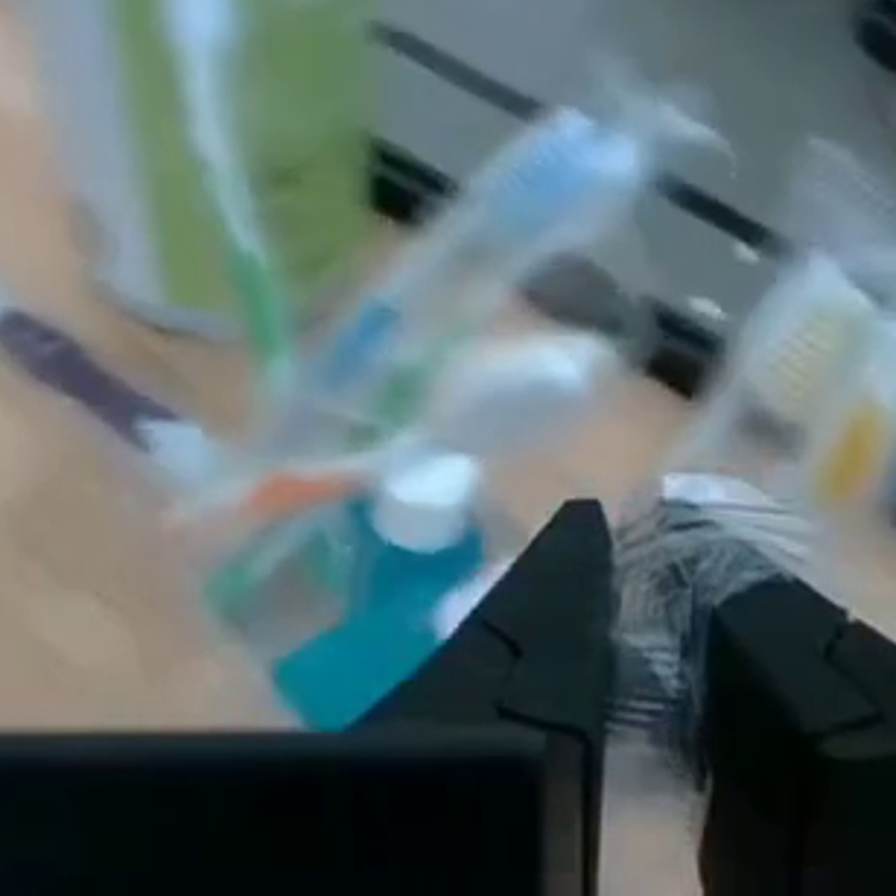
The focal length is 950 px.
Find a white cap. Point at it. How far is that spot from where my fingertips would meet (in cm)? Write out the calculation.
Where the fingertips would meet: at (624, 534), depth ≈ 10.9 cm
White cap: at (427, 491), depth ≈ 19.6 cm
Forward = object depth − fingertip depth = 19.6 − 10.9 = 8.7 cm
Right of the fingertips ≈ -3.2 cm
Down from the fingertips ≈ 0.6 cm
Total distance = √(forward² + right² + down²) = √(8.7² + (-3.2)² + 0.6²) = 9.3 cm
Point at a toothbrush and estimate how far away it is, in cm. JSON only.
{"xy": [199, 7], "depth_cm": 21.9}
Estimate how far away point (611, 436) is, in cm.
35.4
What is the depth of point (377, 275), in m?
0.376
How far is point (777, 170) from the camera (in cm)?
192.9
